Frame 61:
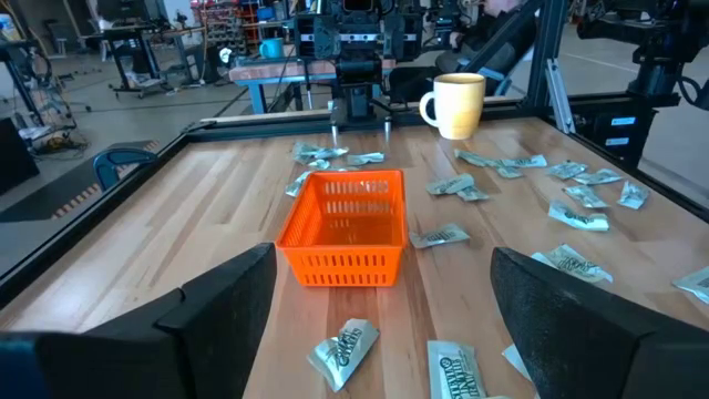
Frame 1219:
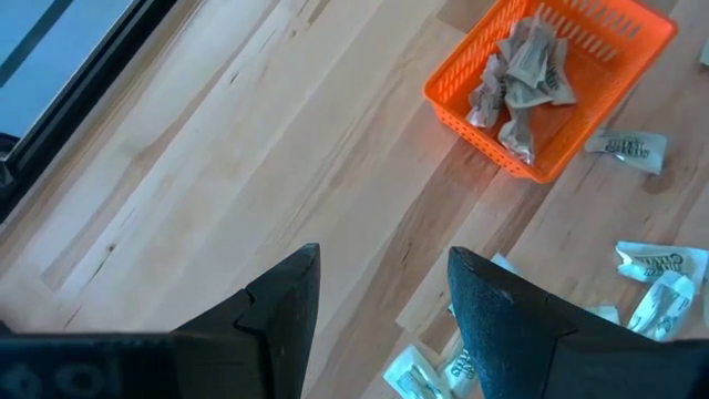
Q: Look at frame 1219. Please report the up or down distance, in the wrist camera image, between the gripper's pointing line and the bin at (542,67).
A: Jog 60mm up.
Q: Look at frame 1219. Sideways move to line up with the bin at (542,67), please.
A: For the bin at (542,67): 143mm right.
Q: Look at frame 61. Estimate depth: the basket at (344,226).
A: 433mm from the camera.
